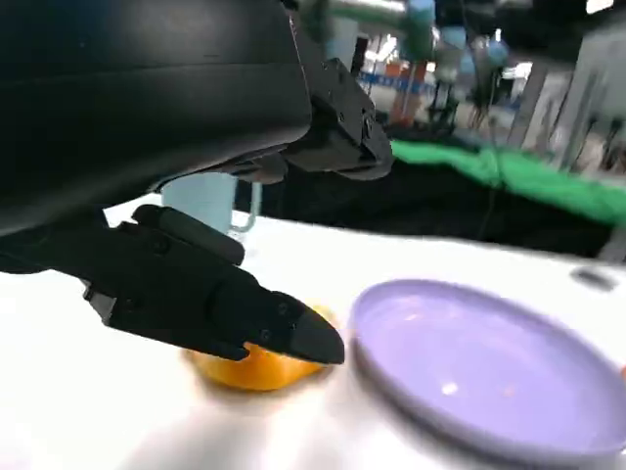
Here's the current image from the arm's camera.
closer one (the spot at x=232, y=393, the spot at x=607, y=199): the spot at x=232, y=393
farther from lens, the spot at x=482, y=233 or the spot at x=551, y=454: the spot at x=482, y=233
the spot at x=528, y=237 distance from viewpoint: 79.0 centimeters
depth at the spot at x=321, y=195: 83.1 centimeters
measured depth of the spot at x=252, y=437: 20.5 centimeters
